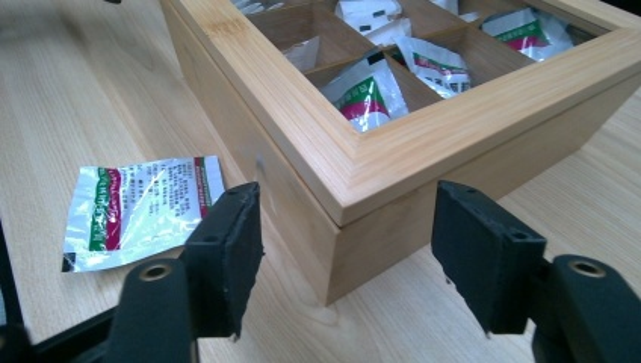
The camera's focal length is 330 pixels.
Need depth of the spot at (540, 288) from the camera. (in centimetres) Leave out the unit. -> 6.7
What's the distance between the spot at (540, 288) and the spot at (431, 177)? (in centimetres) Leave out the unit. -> 5.3
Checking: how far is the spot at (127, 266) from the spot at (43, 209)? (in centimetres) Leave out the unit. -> 7.3
